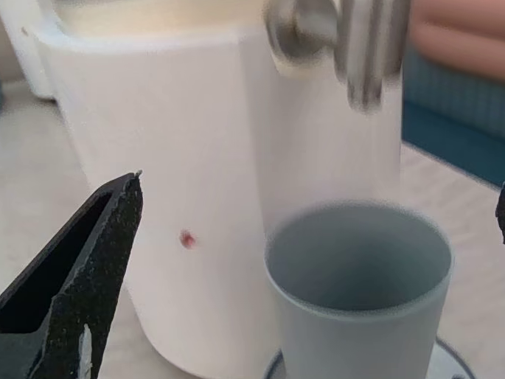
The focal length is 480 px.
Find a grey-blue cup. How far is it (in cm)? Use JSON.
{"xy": [358, 256], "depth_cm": 23.8}
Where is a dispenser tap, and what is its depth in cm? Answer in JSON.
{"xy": [354, 27], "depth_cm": 17.5}
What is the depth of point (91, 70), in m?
0.222
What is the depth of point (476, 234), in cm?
44.4
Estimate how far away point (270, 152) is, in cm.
23.2
